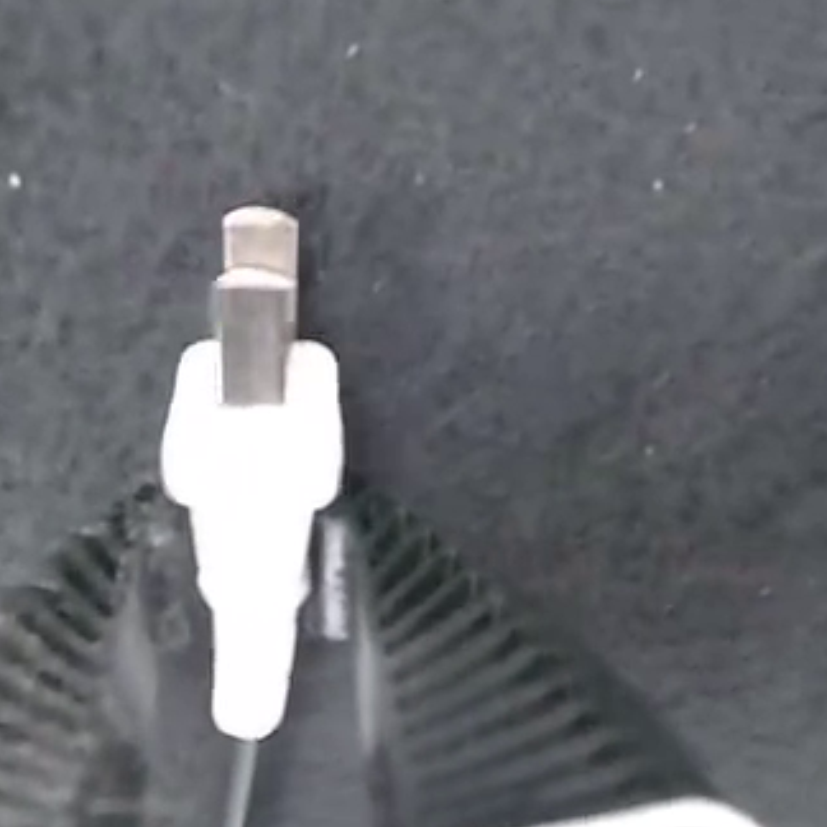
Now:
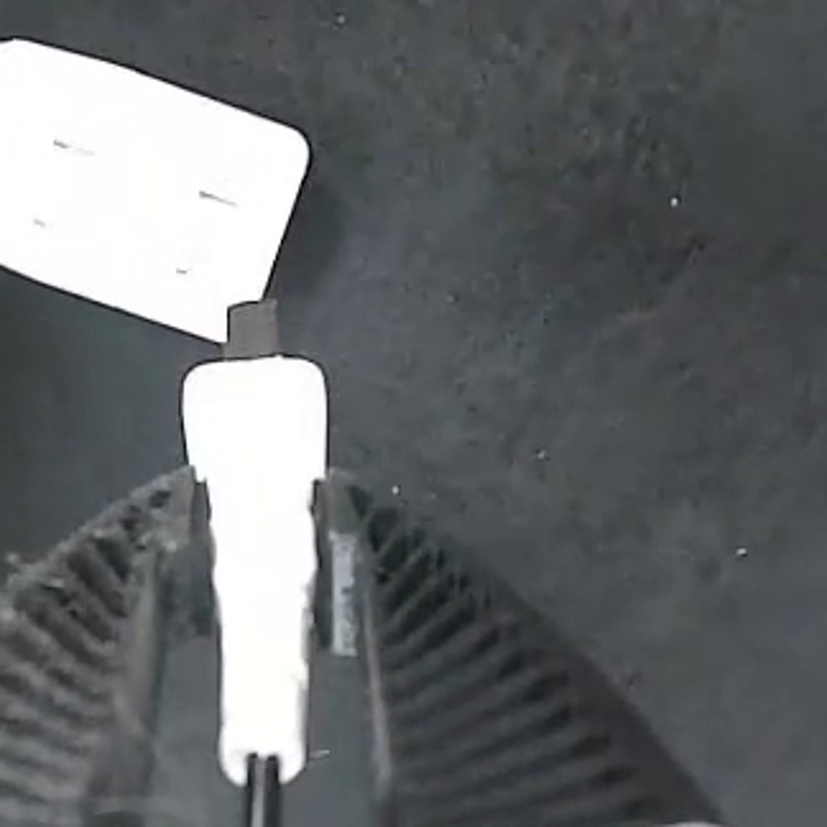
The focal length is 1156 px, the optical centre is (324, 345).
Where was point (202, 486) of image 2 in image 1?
moved
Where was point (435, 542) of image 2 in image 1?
on the gripper
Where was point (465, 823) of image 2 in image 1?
on the gripper
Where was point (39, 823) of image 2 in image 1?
on the gripper
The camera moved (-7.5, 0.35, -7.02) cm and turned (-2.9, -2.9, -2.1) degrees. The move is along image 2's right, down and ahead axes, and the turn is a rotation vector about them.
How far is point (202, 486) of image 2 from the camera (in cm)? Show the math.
Same point in image 1: it moved, so can't triangulate
Depth ≈ 12.8 cm
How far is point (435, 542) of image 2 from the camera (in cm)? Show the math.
Same point in image 1: it moves with the camera, so can't triangulate
Depth ≈ 11.7 cm
